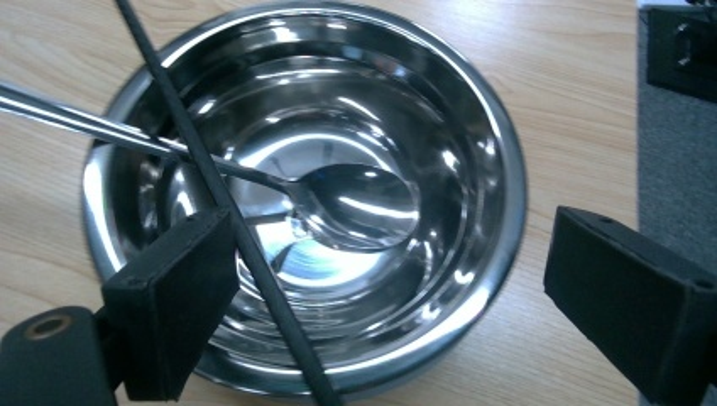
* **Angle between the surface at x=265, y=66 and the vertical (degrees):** 24
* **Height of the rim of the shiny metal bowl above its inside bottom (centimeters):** 5
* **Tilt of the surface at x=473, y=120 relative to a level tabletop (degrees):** 68
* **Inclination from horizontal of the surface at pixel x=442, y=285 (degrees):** 69
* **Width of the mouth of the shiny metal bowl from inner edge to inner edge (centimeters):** 12
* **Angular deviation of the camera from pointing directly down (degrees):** 23
